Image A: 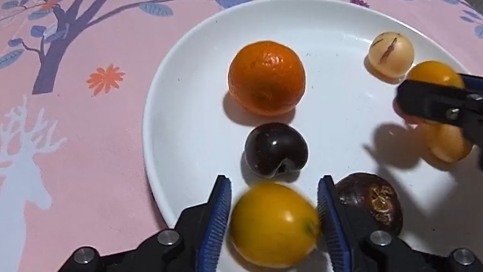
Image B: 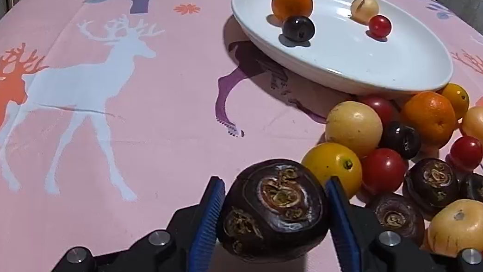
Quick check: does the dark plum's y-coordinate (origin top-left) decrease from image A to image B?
yes

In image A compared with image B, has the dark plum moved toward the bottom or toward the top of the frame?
toward the bottom

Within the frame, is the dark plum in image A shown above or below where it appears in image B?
below

